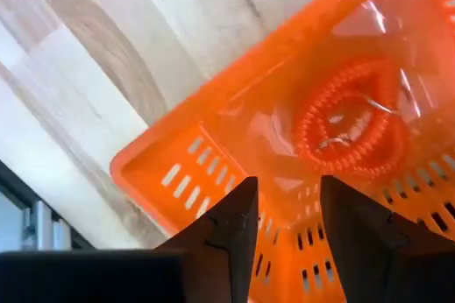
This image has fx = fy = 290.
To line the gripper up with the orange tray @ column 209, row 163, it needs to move 1.6 inches left.
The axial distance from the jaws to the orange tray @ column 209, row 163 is 1.5 inches.
